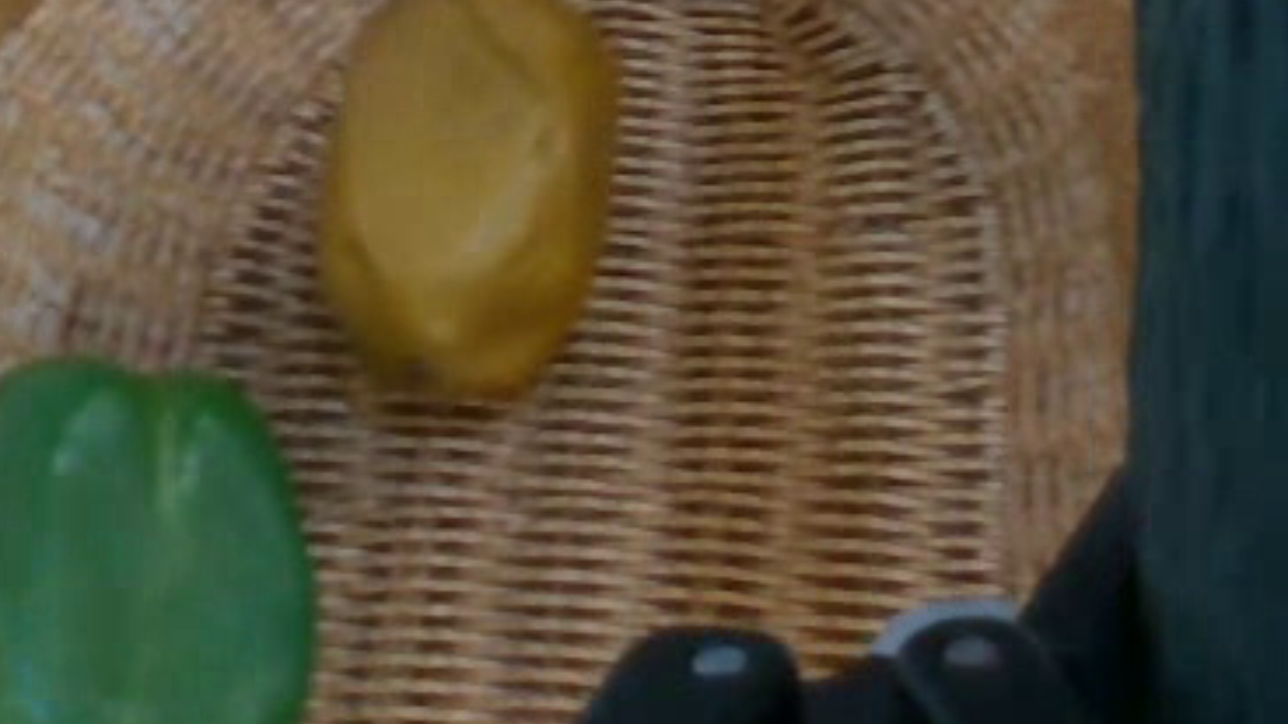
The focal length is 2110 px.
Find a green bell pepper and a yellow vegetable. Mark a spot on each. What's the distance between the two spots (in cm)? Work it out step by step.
Green bell pepper: at (99, 606), depth ≈ 35.2 cm
Yellow vegetable: at (474, 159), depth ≈ 40.4 cm
Gap across the image ≈ 9.0 cm
Depth gap = 40.4 − 35.2 = 5.2 cm
Straight-line distance = √(gap across the image² + depth gap²) = √(9.0² + 5.2²) = 10.4 cm
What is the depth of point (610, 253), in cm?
45.9
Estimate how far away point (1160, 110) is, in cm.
15.9
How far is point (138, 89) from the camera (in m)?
0.462
